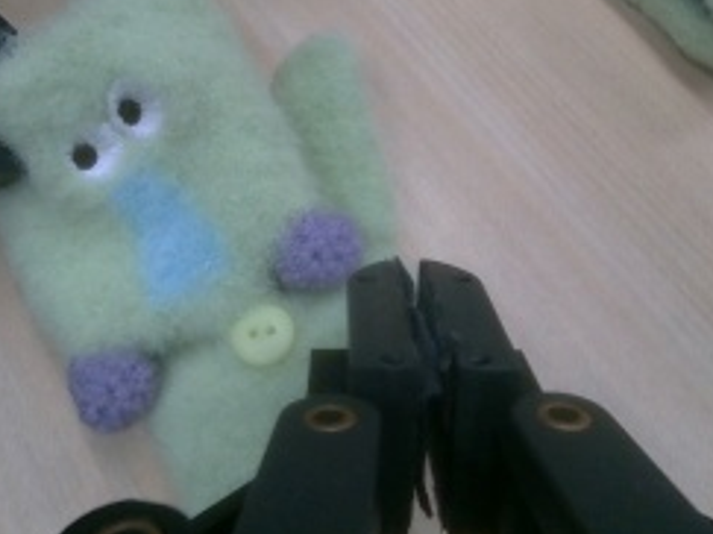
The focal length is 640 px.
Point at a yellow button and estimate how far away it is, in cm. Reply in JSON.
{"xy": [262, 333], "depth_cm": 11.1}
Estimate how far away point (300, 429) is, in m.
0.064
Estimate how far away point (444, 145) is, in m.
0.148
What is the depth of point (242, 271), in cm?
11.3
